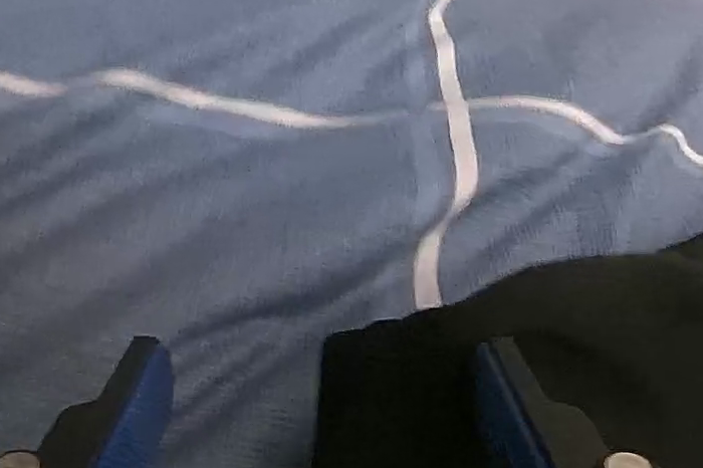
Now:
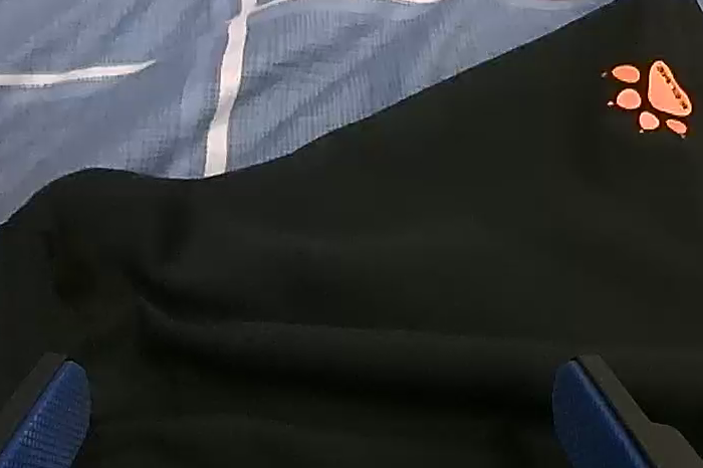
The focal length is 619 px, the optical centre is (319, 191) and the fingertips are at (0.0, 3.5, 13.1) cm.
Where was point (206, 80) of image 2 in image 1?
[441, 180]
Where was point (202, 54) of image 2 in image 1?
[420, 140]
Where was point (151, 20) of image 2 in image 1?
[337, 69]
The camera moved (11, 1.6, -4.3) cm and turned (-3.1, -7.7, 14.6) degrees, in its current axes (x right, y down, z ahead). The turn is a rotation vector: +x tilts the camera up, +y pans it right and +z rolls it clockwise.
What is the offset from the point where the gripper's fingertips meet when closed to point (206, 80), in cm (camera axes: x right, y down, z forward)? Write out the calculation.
Match in image 1: (441, 180)
Lens distortion: small
Without the rotation = (441, 180) rotated by (3.1, 7.7, -14.6) degrees = (519, 103)
Shift in x = 519 - 206 = 313 px
Pixels from centre = 519 - 319 = 200 px
Depth = (focal length * move right - pixels from centre * move ahead) / shift = (619 * 11 - 200 * (-4.3)) / 313 = (6809 - (-860)) / 313 = 7669 / 313 = 24.5 cm
Right of the camera: about -4.6 cm
Down from the camera: about -4.5 cm
Offset = (right, down, depth) - fingertips = (-4.6, -4.5, 24.5) - (0.0, 3.5, 13.1) = (-4.6, -8.0, 11.4) cm
Between the fingers? no
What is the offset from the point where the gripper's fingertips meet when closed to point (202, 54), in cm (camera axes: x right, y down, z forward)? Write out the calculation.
Match in image 1: (420, 140)
Lens distortion: small
Without the rotation = (420, 140) rotated by (3.1, 7.7, -14.6) degrees = (487, 69)
Shift in x = 487 - 202 = 285 px
Pixels from centre = 487 - 319 = 168 px
Depth = (focal length * move right - pixels from centre * move ahead) / shift = (619 * 11 - 168 * (-4.3)) / 285 = (6809 - (-722.4)) / 285 = 7531.4 / 285 = 26.4 cm
Right of the camera: about -5.2 cm
Down from the camera: about -6.0 cm
Offset = (right, down, depth) - fingertips = (-5.2, -6.0, 26.4) - (0.0, 3.5, 13.1) = (-5.2, -9.5, 13.3) cm
Between the fingers? no
